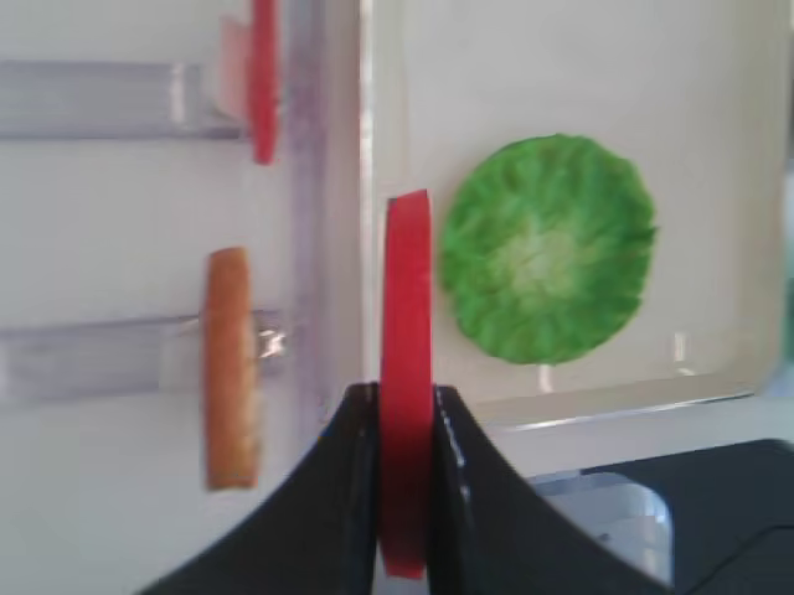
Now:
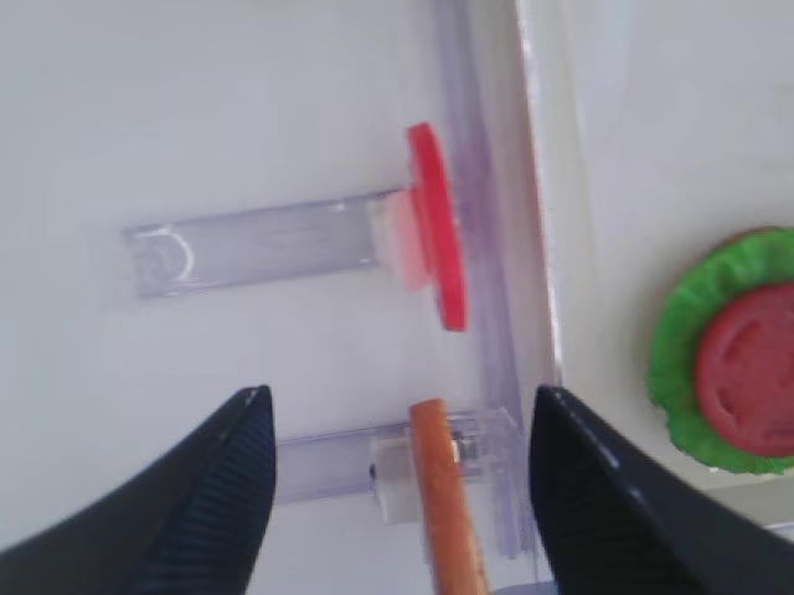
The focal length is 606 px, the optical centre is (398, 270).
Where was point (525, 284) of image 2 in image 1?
[335, 177]
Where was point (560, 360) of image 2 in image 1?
[367, 255]
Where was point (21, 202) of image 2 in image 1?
out of view
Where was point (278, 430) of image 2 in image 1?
[61, 312]
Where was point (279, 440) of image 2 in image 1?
[61, 323]
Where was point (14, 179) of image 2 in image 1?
out of view
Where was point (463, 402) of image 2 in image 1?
[271, 294]
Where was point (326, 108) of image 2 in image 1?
out of view
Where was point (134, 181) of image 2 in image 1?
out of view
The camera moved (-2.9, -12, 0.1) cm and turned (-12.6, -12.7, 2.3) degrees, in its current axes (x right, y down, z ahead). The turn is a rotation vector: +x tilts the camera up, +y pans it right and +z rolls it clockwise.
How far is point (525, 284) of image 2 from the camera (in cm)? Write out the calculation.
Same point in image 1: (335, 177)
Lens distortion: small
With the camera's turn undone = (335, 177) rotated by (12.6, 12.7, -2.3) degrees = (464, 33)
Parallax in y = 33 - 284 = -251 px
Pixels from centre = 33 - 270 = -237 px
Depth = (focal length · move down - pixels from centre · move ahead) / parallax = (606 · (-12) - (-237) · 0.1) / (-251) = (-7272 - (-23.7)) / (-251) = -7248.3 / (-251) = 28.9 cm
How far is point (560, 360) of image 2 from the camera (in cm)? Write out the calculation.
Same point in image 1: (367, 255)
Lens distortion: small
With the camera's turn undone = (367, 255) rotated by (12.6, 12.7, -2.3) degrees = (501, 116)
Parallax in y = 116 - 360 = -244 px
Pixels from centre = 116 - 270 = -154 px
Depth = (focal length · move down - pixels from centre · move ahead) / parallax = (606 · (-12) - (-154) · 0.1) / (-244) = (-7272 - (-15.4)) / (-244) = -7256.6 / (-244) = 29.7 cm
